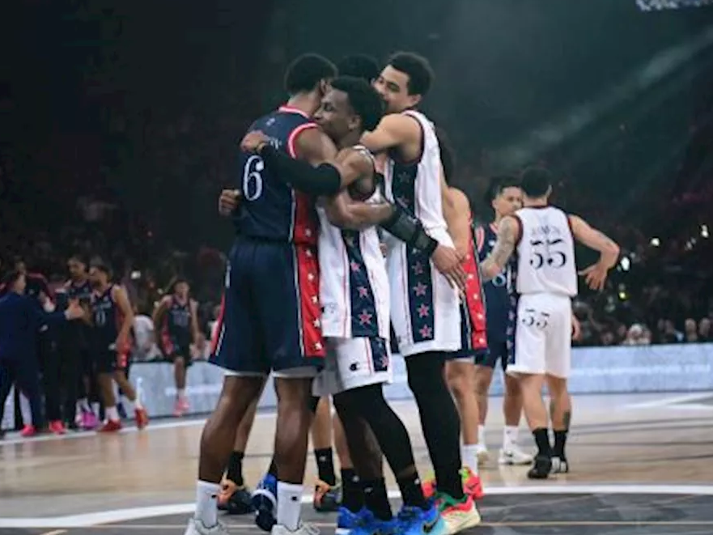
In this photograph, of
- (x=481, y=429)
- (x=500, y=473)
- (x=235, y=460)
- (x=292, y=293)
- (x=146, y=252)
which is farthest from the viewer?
(x=146, y=252)

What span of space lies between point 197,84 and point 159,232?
301cm

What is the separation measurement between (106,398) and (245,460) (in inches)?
204

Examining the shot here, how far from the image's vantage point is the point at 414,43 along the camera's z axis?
84.5 ft

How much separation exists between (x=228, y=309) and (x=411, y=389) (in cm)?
87

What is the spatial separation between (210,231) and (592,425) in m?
14.9

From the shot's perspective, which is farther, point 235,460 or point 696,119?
point 696,119

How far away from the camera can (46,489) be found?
7.72m

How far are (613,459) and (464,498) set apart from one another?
10.3ft

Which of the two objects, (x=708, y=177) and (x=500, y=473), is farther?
(x=708, y=177)

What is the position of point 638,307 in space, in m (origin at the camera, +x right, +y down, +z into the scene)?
(5.15, 0.74, 24.53)

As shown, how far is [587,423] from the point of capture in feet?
39.4

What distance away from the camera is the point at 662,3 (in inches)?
997

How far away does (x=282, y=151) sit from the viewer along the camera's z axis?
482 centimetres

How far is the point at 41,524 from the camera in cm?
599

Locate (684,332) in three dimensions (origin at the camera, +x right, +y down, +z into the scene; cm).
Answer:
(579, 114, 2366)

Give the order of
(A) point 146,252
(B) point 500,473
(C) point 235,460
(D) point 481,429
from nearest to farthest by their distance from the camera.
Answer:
1. (C) point 235,460
2. (B) point 500,473
3. (D) point 481,429
4. (A) point 146,252

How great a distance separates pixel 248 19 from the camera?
81.8ft

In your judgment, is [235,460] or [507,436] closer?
[235,460]

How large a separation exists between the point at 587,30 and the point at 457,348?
23.6 metres

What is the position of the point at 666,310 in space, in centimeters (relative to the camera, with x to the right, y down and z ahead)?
(553, 76, 2390)

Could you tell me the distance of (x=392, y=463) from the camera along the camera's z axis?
195 inches

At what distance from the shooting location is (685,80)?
29.9 meters
